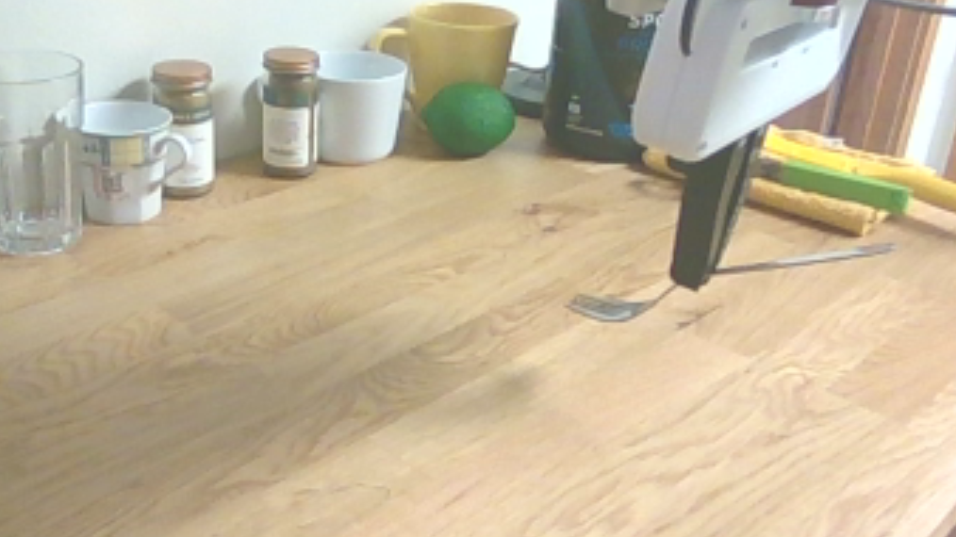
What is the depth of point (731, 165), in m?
0.566
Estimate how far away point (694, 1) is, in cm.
47.1
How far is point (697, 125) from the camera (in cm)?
48.8
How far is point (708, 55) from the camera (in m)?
0.479
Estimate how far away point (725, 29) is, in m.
0.474
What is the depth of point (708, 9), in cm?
47.8
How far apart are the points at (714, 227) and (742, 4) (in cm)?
14.9
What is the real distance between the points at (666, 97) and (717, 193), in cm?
10.6
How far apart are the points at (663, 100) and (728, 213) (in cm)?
12.3
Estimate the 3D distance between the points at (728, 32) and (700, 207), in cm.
13.6
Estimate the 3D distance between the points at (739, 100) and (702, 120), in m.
0.039
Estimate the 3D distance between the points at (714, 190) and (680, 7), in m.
0.128
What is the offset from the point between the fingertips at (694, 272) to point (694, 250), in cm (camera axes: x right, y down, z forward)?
-0.5, -1.3, -1.6
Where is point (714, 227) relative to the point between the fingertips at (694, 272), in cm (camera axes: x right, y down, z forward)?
0.2, -2.5, -3.0
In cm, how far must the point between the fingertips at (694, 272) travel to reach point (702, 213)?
4.4
